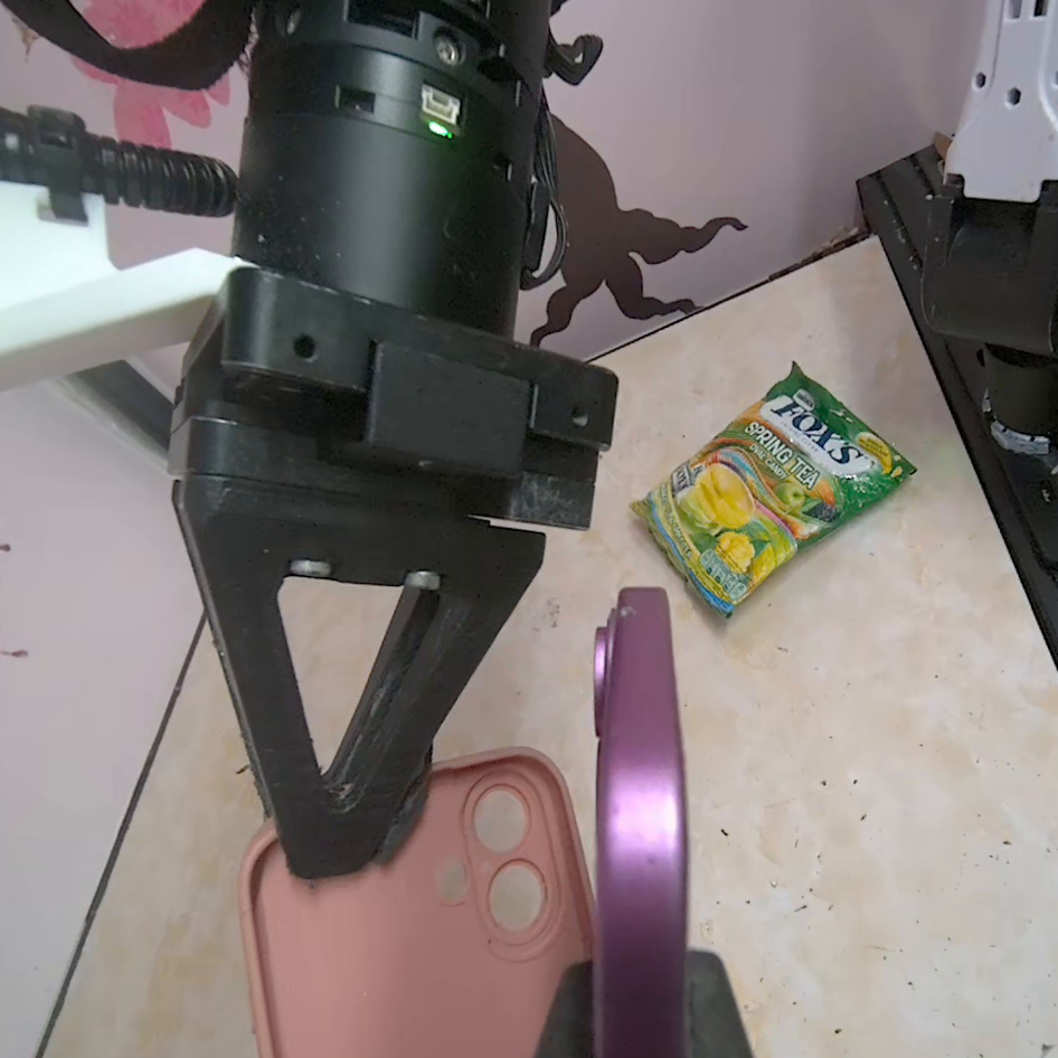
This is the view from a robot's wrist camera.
1. The green candy bag @ (793,464), length end to end?
147mm
2. Taking depth into account, what's the distance between the green candy bag @ (793,464) and the pink phone case @ (406,967)?
381mm
